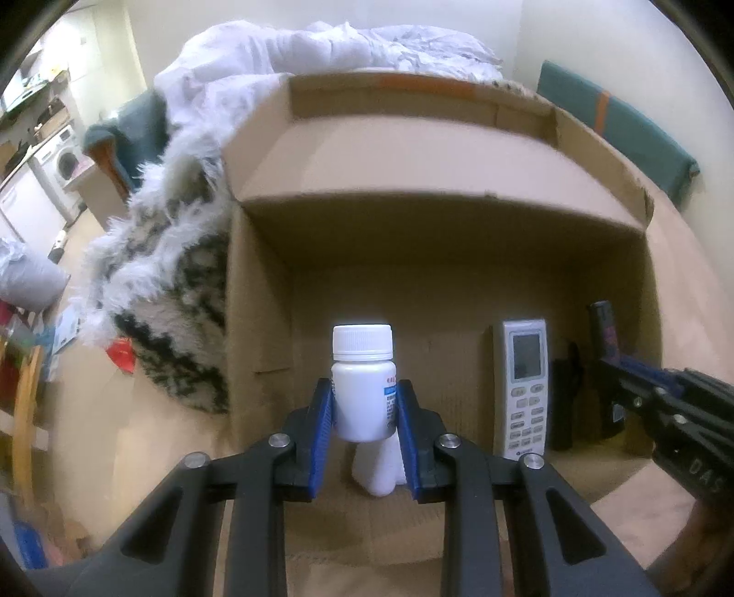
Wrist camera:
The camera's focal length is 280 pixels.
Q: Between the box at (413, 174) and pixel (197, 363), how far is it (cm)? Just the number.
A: 19.1
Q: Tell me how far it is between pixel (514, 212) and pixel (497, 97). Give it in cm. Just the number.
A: 19.2
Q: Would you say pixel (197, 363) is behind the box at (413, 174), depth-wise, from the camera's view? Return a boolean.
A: true
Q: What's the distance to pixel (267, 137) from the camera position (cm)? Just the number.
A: 15.8
